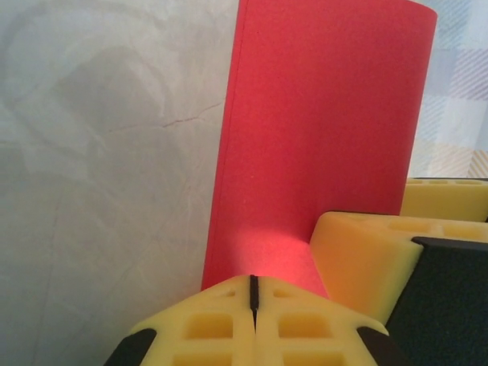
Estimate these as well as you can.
- jaw tip to the red sheet at (331, 56) distance (centimetres): 7
